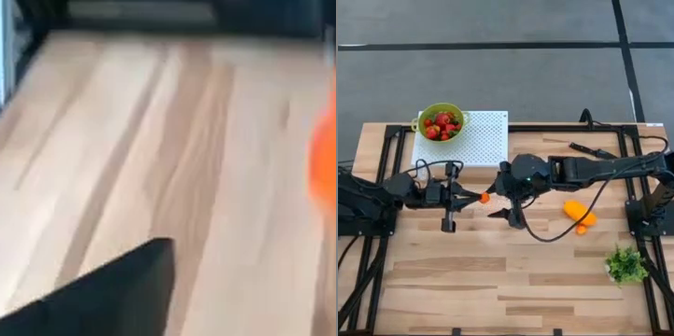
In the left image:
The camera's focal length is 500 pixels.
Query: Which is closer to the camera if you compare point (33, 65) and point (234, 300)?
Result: point (234, 300)
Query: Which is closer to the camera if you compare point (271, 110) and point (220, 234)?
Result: point (220, 234)
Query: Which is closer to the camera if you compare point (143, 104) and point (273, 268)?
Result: point (273, 268)
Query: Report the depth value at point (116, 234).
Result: ~408 millimeters
